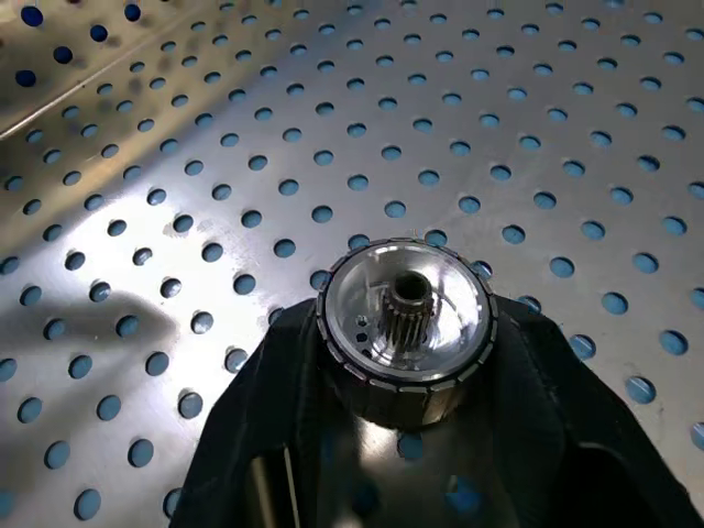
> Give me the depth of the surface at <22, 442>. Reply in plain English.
The surface at <22, 442> appears at a camera distance of 10.6 centimetres.
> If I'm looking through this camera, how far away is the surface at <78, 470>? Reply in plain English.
Seen from the camera, the surface at <78, 470> lies at a depth of 10.2 centimetres.
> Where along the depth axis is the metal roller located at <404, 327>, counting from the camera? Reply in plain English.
Measured from the camera, the metal roller located at <404, 327> is 8.0 centimetres away.
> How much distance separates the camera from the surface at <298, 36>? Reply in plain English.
The depth of the surface at <298, 36> is 17.1 centimetres.
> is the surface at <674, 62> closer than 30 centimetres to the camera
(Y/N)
Y
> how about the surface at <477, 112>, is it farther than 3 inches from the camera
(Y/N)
Y
